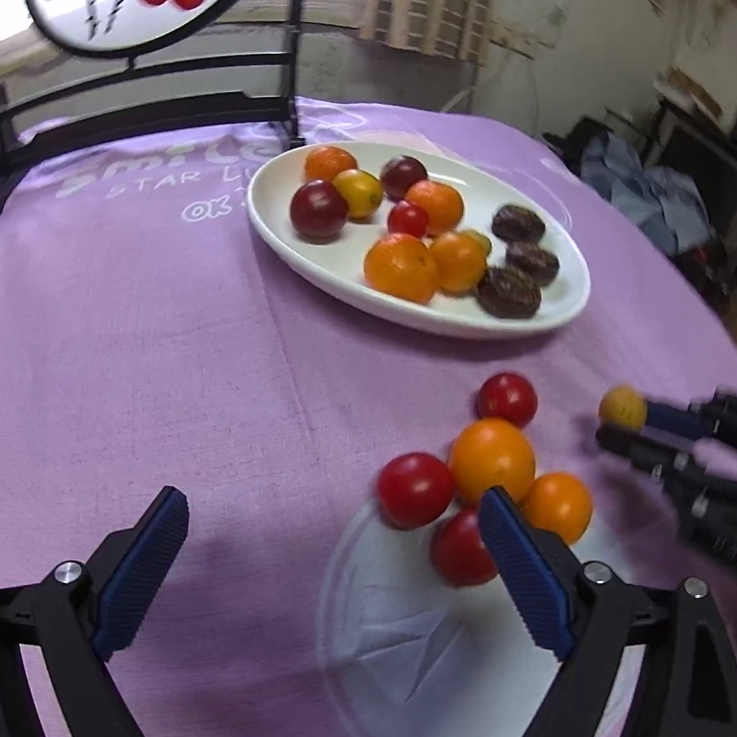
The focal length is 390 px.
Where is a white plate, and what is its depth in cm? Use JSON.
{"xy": [282, 177], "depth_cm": 27.1}
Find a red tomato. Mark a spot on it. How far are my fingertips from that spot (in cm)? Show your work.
Where the fingertips would meet: at (331, 488), depth ≈ 13.1 cm
Red tomato: at (414, 483), depth ≈ 14.2 cm
Ahead = object depth - fingertip depth = 14.2 - 13.1 = 1.1 cm
Right of the fingertips ≈ 3.1 cm
Down from the fingertips ≈ 0.2 cm
Distance = sqrt(ahead^2 + right^2 + down^2) = sqrt(1.1^2 + 3.1^2 + 0.2^2) = 3.3 cm
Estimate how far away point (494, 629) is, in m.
0.129
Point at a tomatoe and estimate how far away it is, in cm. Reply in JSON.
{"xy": [460, 558], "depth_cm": 12.9}
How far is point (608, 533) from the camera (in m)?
0.156
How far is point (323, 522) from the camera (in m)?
0.152
